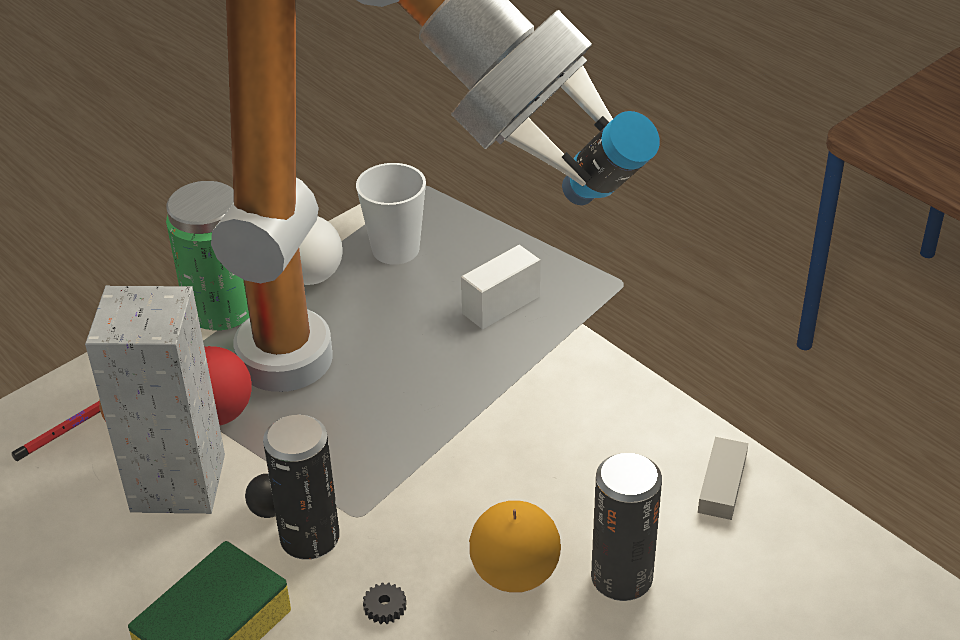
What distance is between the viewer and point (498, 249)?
1620 mm

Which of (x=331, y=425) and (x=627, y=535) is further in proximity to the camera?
(x=331, y=425)

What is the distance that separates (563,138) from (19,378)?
124.5 centimetres

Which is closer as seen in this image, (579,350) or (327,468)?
(327,468)

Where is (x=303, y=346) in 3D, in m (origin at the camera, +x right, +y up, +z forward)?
(-0.173, -0.026, 1.458)

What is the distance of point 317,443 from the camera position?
4.018 ft

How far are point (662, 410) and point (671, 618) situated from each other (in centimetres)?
24.5

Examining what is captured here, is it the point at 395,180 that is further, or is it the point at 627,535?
the point at 395,180

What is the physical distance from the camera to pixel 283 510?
1263 mm

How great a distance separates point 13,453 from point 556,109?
2087 mm

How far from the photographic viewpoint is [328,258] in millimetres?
1542

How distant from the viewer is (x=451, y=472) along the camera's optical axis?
4.522 ft

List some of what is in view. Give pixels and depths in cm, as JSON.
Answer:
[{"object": "gear", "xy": [387, 609], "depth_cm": 125.1}]

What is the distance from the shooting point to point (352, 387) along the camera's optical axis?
1.464 meters

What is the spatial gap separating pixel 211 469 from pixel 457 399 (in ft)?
0.823

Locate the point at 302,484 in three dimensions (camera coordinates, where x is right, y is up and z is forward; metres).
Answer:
(-0.147, -0.136, 1.236)

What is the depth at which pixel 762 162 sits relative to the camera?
10.296ft

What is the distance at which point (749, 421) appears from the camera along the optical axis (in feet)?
8.446
